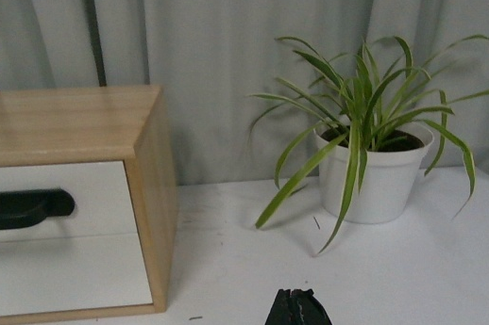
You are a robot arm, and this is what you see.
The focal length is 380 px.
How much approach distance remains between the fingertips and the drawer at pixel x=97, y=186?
242 millimetres
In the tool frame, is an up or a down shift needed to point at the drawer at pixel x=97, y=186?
Down
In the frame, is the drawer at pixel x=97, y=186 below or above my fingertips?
Above
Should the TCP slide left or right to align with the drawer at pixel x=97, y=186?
Left
